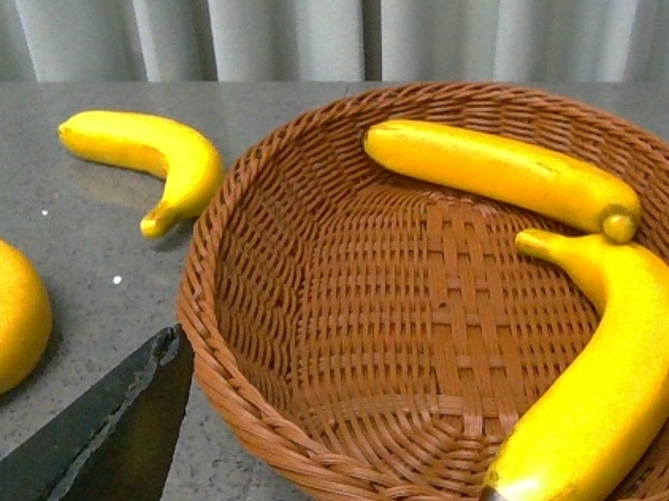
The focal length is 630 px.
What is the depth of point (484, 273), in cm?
35.0
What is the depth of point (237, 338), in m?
0.27
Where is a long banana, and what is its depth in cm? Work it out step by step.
Location: (539, 179)
Endpoints: (369, 128), (640, 212)
Apparent span = sqrt((640 - 369)^2 + (212 - 128)^2) = 284 px
Real span: about 17.5 cm
Distance from the camera = focal length * real span / apparent span = 630 * 17.5 / 284 = 38.8 cm
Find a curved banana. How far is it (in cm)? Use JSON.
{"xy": [571, 449], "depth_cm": 21.1}
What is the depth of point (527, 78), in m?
0.66
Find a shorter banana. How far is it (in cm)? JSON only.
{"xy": [162, 148], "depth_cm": 44.8}
